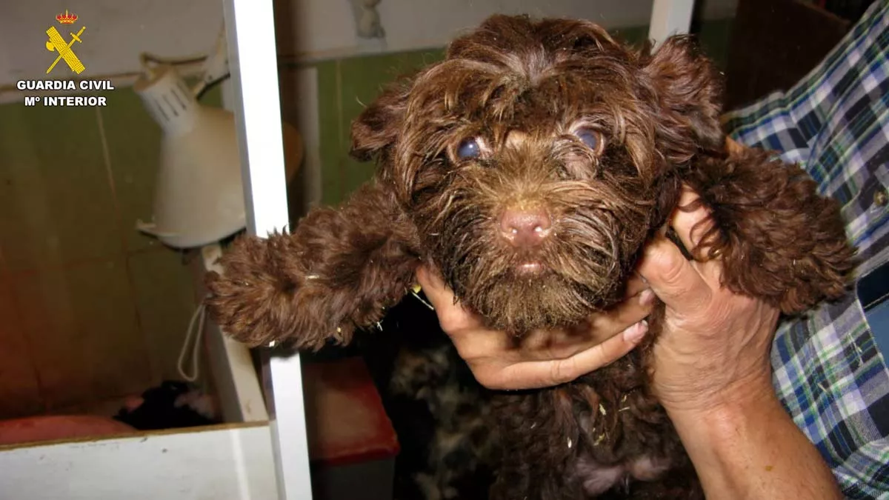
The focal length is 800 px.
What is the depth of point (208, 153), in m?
0.633
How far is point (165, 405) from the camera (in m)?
0.832
